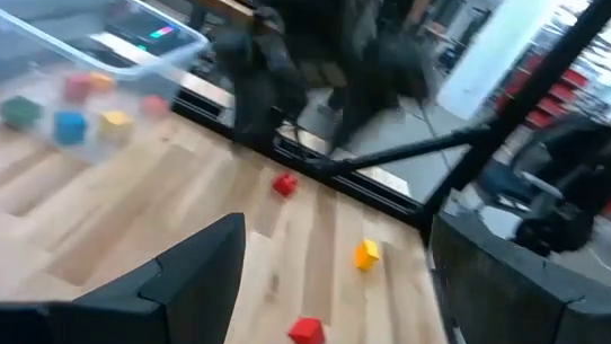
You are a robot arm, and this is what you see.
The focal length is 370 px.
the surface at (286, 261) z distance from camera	49.7 centimetres.
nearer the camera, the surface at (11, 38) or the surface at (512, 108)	The surface at (11, 38).
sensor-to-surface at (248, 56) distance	29.2 centimetres.
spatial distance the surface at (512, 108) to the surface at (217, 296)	63.9 centimetres.
